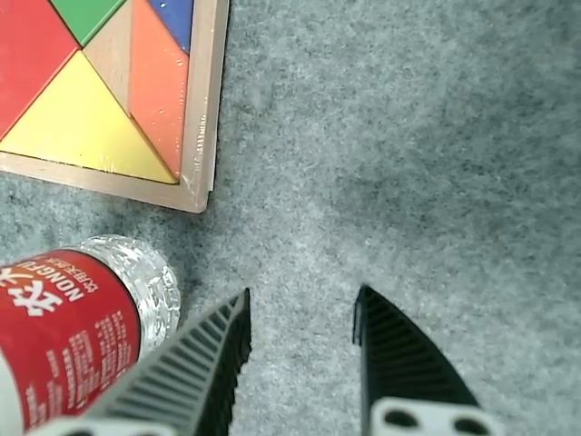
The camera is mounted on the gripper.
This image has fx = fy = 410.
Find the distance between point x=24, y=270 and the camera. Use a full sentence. Point x=24, y=270 sits 13.1 centimeters from the camera.
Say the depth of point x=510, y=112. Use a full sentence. The distance from the camera to point x=510, y=112 is 13.7 centimeters.
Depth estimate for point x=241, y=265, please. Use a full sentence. Point x=241, y=265 has a depth from the camera of 17.4 centimeters.
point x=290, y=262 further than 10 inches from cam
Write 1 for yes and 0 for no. 0
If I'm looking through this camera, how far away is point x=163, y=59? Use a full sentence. Measured from the camera, point x=163, y=59 is 15.6 centimeters away.
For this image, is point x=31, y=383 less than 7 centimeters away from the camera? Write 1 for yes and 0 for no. 0
